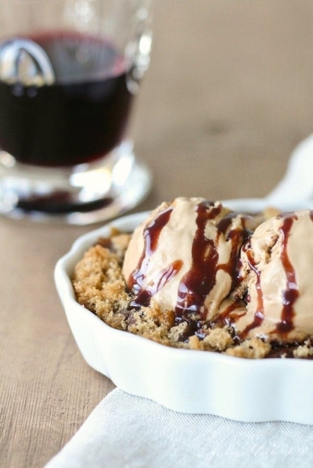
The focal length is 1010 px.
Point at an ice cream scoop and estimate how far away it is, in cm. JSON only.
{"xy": [186, 256], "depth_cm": 38.9}
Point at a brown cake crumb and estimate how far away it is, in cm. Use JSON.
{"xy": [250, 349], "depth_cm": 36.9}
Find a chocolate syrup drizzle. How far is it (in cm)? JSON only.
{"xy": [290, 281], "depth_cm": 36.9}
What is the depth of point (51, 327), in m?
0.444
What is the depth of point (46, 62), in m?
0.514
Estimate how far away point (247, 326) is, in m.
0.376
